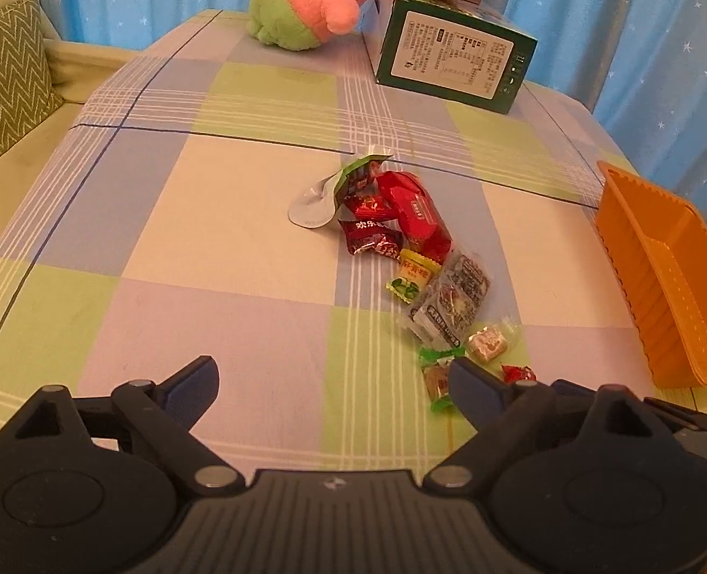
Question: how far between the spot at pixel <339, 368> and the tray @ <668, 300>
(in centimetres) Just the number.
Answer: 27.7

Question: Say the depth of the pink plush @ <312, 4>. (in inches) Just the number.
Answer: 17.2

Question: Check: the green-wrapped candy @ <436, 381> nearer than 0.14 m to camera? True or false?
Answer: false

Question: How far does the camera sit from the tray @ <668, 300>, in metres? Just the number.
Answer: 0.263

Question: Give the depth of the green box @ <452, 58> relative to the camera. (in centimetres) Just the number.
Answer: 45.8

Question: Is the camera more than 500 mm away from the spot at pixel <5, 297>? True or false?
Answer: false

